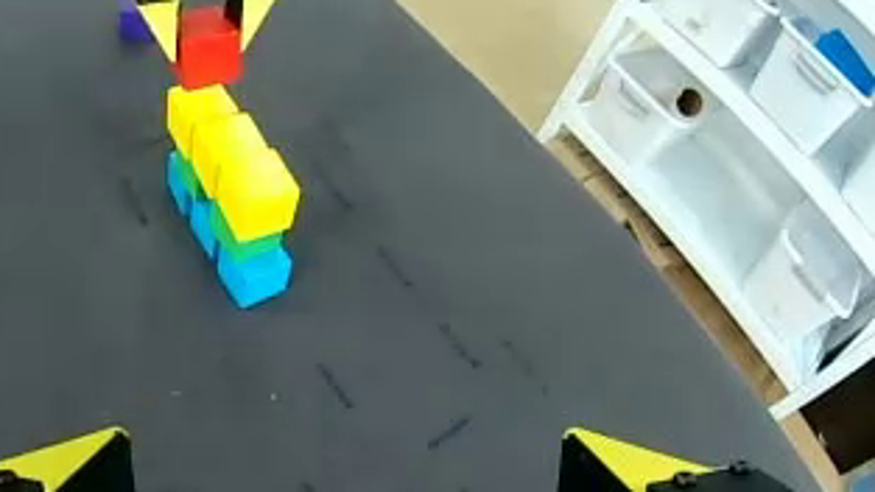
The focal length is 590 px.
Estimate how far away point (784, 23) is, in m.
1.08
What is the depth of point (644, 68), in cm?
154.5
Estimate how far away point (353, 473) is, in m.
0.29
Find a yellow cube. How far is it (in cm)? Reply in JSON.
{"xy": [258, 194], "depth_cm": 27.7}
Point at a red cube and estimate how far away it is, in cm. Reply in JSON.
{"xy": [211, 57], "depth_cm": 27.5}
